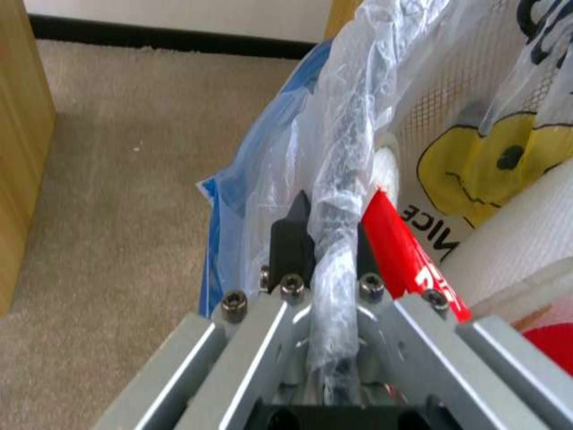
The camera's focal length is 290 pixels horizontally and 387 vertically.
> Need depth of pixel (468, 390) from the camera. I need it in m. Tell me briefly.
Approximately 0.063 metres.
> Need depth of pixel (191, 98) from the camera. I need it in m. Tell me briefly.
Approximately 0.786 metres.
> Need depth of pixel (122, 176) from the camera. I need it in m. Tell me briefly.
Approximately 0.593 metres.
> Need depth of pixel (381, 242) from the camera. I need it in m. Tell me briefly.
Approximately 0.136 metres.
> Need depth of pixel (104, 32) from the camera. I need it in m. Tell me briefly.
Approximately 0.796 metres.
> Need depth of pixel (85, 329) from the camera. I need it in m. Tell me briefly.
Approximately 0.428 metres.
